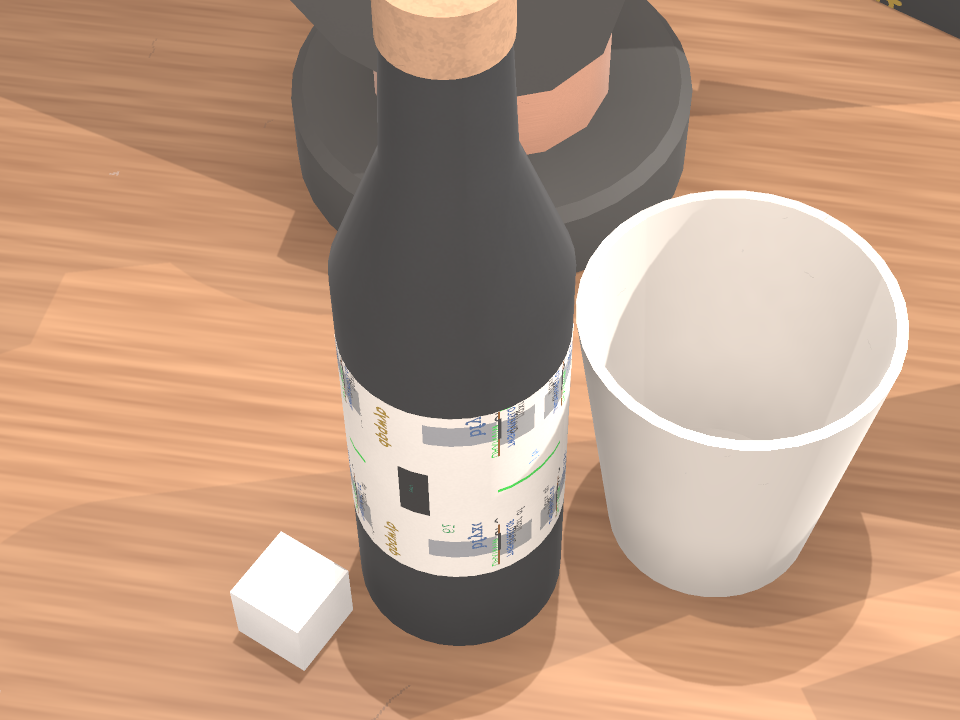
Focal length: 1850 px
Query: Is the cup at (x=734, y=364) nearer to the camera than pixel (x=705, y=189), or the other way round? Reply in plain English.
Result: For pixel (x=705, y=189) versus the cup at (x=734, y=364), closer to the camera is the cup at (x=734, y=364).
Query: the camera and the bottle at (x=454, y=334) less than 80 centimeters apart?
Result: yes
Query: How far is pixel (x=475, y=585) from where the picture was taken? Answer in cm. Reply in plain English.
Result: Seen from the camera, pixel (x=475, y=585) lies at a depth of 51.3 centimeters.
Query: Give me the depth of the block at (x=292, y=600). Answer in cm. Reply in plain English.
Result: Seen from the camera, the block at (x=292, y=600) lies at a depth of 52.2 centimeters.
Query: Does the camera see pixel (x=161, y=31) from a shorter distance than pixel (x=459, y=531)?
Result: no
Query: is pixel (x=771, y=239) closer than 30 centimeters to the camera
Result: no
